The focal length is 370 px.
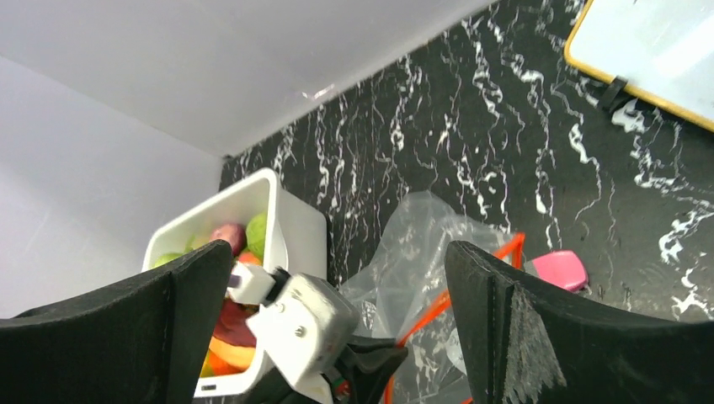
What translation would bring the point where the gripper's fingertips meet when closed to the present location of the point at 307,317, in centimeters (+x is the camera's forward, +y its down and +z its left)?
(3.9, 4.1, 1.7)

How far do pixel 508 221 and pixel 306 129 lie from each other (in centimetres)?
50.3

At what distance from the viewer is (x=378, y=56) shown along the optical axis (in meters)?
0.71

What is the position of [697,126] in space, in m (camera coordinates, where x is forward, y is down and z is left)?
(0.358, -0.078, -0.337)

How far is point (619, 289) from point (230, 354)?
51.1cm

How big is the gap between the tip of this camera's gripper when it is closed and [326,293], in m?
0.06

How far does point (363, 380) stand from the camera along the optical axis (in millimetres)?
266

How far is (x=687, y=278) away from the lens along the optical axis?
0.33m

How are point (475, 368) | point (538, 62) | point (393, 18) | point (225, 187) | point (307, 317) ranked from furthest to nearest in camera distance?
point (225, 187)
point (393, 18)
point (538, 62)
point (307, 317)
point (475, 368)

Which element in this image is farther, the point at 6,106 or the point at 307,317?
the point at 6,106

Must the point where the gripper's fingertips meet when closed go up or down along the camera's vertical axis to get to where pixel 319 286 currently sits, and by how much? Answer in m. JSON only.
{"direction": "down", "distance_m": 0.028}

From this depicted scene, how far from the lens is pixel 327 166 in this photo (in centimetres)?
71.2

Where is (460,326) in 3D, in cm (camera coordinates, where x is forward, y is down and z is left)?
(12.6, 4.2, -3.6)

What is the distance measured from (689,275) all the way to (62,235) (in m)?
0.96

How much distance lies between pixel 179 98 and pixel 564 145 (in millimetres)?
785

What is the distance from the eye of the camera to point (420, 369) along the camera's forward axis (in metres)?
0.45

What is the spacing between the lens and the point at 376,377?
287mm

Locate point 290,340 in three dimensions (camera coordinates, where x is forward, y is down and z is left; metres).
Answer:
(0.189, 0.070, 0.035)

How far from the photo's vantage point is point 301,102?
2.713 feet

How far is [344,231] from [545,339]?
0.55 metres

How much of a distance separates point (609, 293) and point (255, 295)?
1.130 ft

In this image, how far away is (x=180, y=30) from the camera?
67.2 centimetres

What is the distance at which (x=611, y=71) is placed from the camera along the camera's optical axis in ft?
1.30

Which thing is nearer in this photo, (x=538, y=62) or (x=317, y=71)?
(x=538, y=62)

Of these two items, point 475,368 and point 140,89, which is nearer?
point 475,368

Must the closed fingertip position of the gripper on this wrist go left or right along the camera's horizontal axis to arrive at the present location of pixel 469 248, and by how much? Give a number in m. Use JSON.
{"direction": "right", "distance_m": 0.048}

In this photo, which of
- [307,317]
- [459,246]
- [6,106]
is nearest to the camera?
[459,246]
